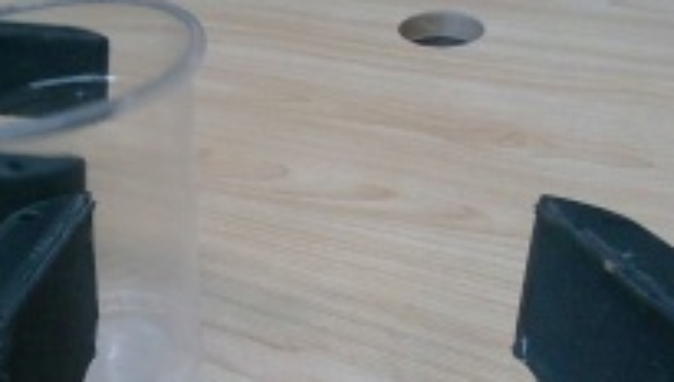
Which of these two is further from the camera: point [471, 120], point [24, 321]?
point [471, 120]
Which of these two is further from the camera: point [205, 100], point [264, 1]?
point [264, 1]
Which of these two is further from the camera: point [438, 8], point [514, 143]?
point [438, 8]
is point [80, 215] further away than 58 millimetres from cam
yes
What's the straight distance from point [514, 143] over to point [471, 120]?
27 millimetres
